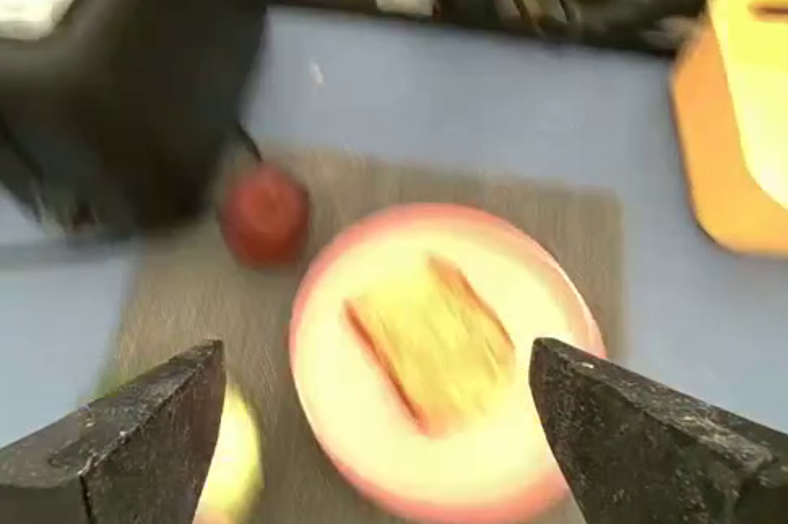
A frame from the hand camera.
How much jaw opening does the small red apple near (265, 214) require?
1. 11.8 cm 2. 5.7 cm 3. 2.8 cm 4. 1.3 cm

2. 5.7 cm

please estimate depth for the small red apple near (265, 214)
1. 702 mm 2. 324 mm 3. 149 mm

2. 324 mm

